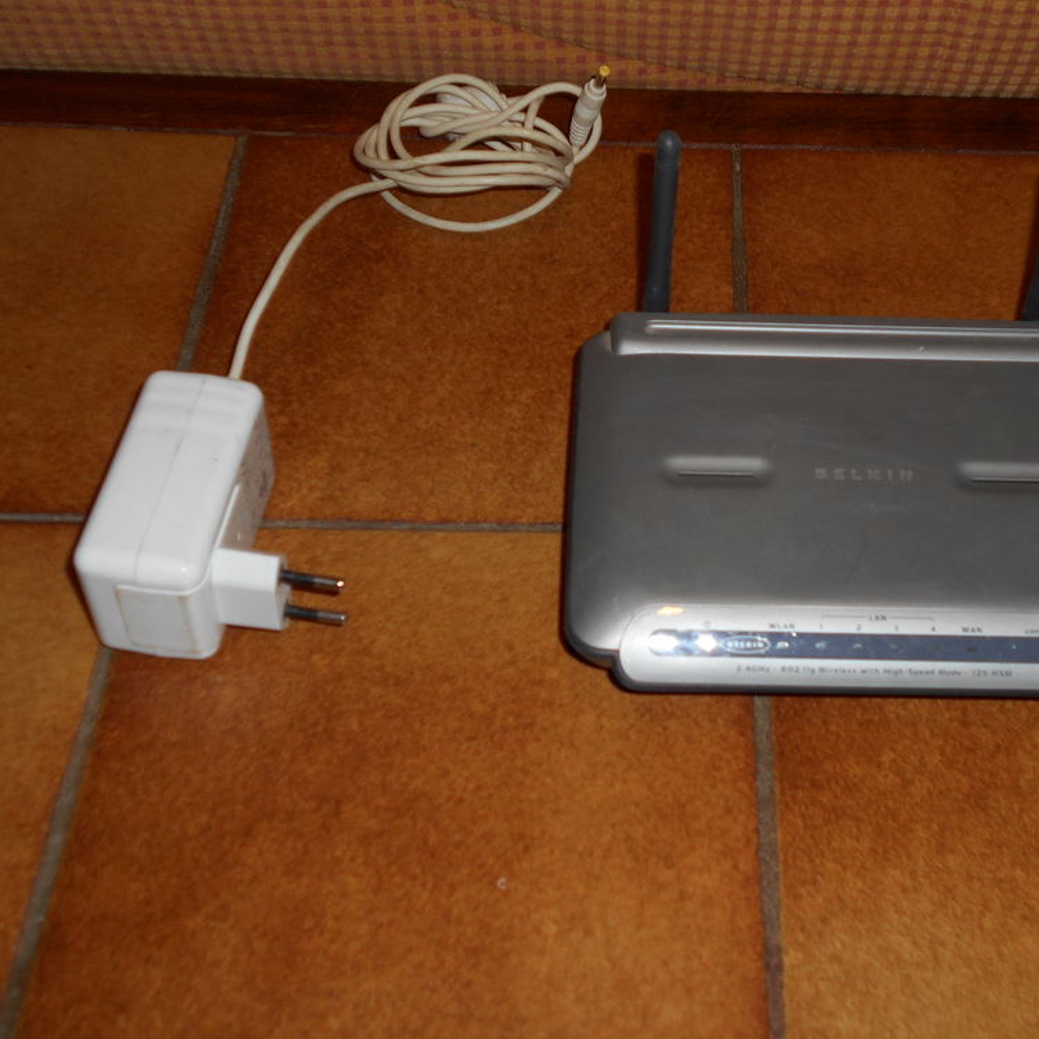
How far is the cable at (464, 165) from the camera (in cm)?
57.9
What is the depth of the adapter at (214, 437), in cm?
55.0
